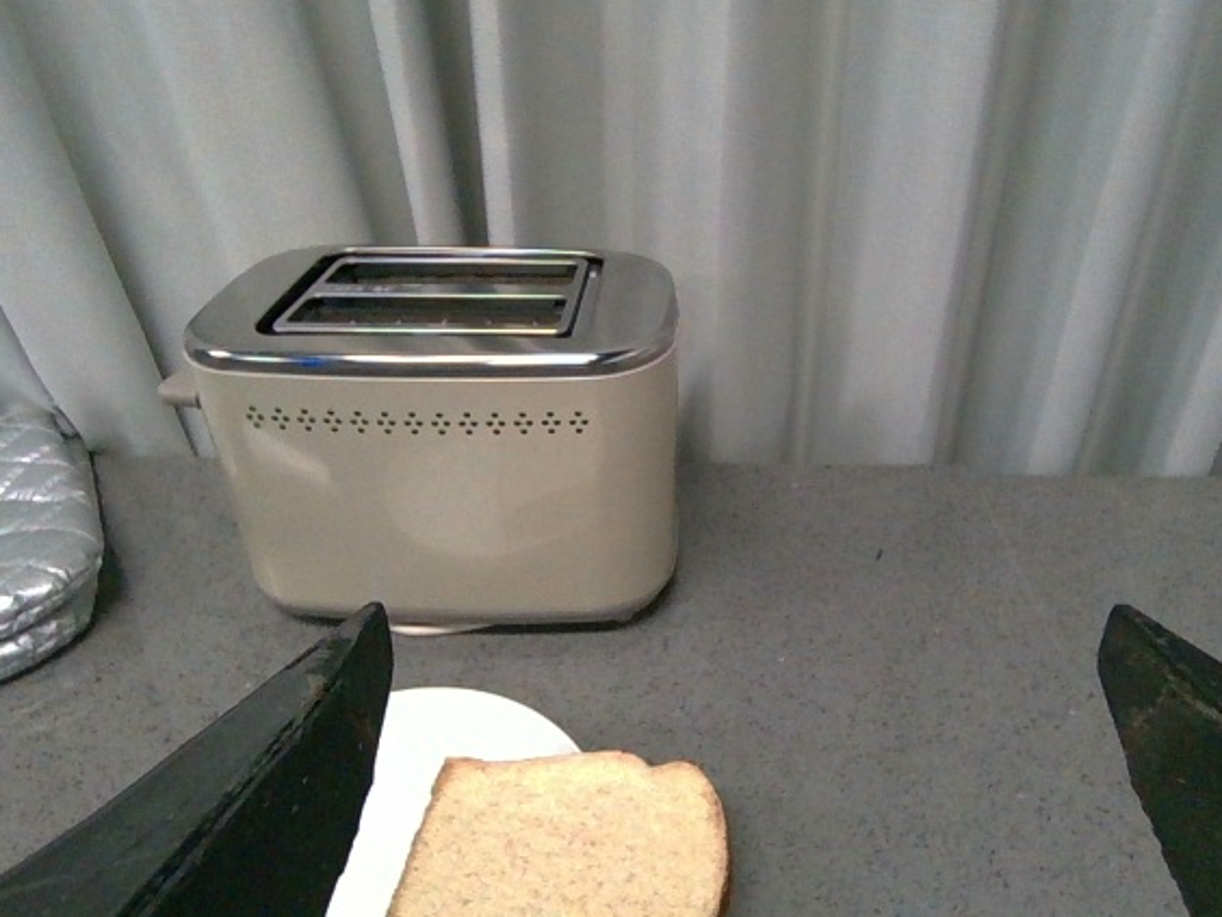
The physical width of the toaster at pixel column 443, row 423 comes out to 23.5cm.
